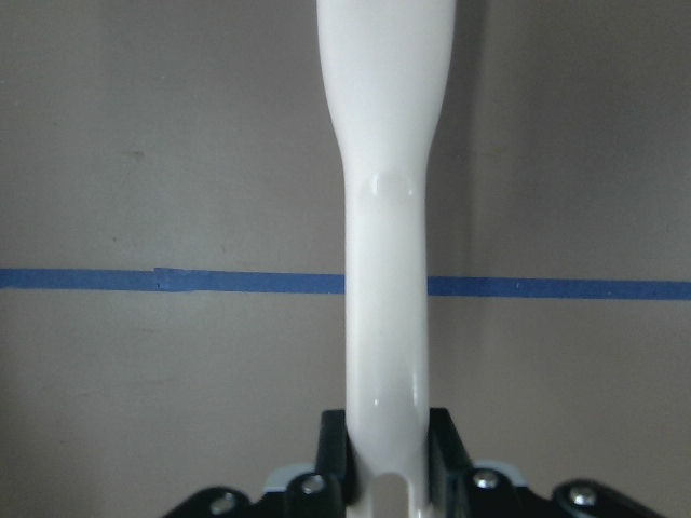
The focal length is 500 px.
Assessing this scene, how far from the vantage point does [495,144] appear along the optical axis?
0.227 metres

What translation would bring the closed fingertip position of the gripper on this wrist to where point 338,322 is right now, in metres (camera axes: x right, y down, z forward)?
(-0.017, -0.028, 0.084)

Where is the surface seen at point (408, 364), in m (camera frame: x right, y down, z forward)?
(0.016, 0.031, 0.141)

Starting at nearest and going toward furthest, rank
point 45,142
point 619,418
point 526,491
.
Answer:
point 526,491
point 45,142
point 619,418

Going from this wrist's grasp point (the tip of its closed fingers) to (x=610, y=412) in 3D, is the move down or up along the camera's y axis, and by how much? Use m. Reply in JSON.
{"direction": "down", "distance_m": 0.023}

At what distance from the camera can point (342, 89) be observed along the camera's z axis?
0.149 m

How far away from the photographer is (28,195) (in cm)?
22.2

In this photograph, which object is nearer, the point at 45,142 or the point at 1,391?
the point at 45,142

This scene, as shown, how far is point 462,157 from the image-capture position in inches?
8.96

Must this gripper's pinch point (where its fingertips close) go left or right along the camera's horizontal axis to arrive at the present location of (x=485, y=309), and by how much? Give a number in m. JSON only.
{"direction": "right", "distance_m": 0.055}

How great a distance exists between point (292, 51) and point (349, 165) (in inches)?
3.53

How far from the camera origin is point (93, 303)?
235mm

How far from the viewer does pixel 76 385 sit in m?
0.244

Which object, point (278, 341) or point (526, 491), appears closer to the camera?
point (526, 491)

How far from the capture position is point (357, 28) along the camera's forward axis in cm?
14.4

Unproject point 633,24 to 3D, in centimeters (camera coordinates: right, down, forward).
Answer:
(12.4, -10.2, 21.8)

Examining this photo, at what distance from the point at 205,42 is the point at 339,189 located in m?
0.084

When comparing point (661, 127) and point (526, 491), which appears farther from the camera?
point (661, 127)

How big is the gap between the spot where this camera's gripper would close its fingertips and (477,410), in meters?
0.115

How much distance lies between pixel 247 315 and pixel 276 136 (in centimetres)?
8.6

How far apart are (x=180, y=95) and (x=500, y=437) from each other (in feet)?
0.754

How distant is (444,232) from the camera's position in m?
0.235

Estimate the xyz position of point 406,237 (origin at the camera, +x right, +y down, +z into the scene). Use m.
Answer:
(0.016, -0.005, 0.143)

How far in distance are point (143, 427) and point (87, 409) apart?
0.028 meters

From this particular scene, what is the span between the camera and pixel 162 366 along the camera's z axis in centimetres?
24.4

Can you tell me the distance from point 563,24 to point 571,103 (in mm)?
34

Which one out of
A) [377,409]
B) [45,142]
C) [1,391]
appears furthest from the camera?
[1,391]
